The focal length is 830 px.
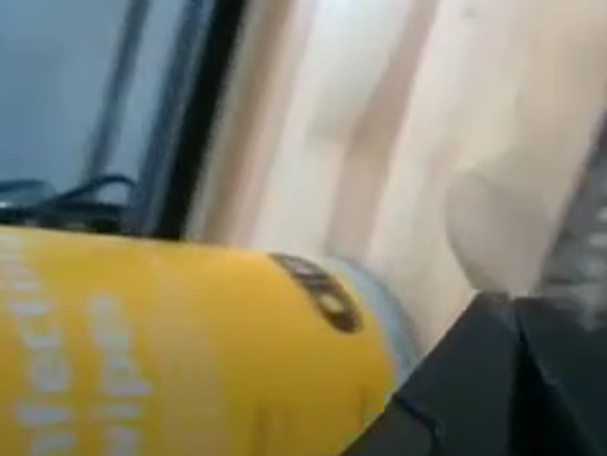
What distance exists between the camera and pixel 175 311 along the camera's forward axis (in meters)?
0.231

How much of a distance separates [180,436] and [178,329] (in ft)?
0.091

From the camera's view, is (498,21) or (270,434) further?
(498,21)

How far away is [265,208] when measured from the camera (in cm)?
34.5

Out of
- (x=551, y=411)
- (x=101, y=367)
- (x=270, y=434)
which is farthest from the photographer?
(x=270, y=434)

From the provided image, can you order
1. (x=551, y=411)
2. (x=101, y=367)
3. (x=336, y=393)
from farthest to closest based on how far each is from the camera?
(x=336, y=393), (x=101, y=367), (x=551, y=411)

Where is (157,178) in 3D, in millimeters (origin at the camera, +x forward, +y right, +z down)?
(376, -62, -22)

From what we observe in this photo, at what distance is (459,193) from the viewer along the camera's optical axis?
0.282 meters

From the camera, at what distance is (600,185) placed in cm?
20.0

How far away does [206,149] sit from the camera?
1.223ft

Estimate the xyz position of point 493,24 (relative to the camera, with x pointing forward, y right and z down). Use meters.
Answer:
(0.279, 0.066, -0.070)

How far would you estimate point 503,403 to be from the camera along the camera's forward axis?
74 millimetres

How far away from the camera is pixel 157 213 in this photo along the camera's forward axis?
0.376m

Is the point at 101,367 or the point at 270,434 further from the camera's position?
the point at 270,434

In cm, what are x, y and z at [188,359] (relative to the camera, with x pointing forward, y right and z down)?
(22.5, -2.9, 3.4)

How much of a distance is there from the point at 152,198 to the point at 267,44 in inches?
3.33

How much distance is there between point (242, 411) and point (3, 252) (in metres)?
0.074

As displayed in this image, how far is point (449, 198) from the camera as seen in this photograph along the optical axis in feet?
0.932

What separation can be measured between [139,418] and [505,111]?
15.0cm

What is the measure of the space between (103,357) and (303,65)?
0.557 ft

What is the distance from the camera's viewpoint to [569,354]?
8.2cm

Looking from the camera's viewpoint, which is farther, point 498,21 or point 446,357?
point 498,21
